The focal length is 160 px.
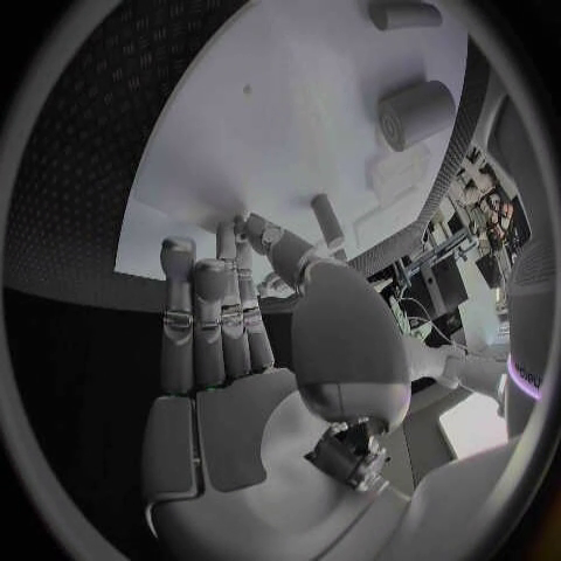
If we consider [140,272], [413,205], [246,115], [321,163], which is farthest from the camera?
[413,205]

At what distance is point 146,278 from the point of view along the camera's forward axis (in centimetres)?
17.2

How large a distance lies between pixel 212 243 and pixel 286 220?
7.8 centimetres

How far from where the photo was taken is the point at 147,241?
0.12m

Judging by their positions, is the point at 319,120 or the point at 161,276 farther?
the point at 161,276

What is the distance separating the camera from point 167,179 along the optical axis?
0.07m

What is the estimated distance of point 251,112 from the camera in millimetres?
63

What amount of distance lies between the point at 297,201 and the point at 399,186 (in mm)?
129

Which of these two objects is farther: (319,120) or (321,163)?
(321,163)

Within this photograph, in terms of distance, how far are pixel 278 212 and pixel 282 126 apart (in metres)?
0.07

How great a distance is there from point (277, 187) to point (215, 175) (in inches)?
1.83

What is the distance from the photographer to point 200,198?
0.10m

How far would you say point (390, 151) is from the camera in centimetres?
11.0

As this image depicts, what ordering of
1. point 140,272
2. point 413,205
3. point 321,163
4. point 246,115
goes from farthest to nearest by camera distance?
point 413,205 > point 140,272 > point 321,163 > point 246,115

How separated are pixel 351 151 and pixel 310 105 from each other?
0.06 m

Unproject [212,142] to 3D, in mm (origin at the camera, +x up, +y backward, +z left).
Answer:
(60, -69, 35)

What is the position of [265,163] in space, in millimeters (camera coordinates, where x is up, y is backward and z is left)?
(61, -92, 7)

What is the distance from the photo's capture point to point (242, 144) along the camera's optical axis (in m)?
0.08

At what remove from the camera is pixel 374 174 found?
129mm

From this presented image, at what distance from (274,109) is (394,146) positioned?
0.09 m

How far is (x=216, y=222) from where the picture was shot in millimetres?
122

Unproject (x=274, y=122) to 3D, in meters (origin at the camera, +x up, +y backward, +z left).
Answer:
(0.070, -0.071, 0.001)
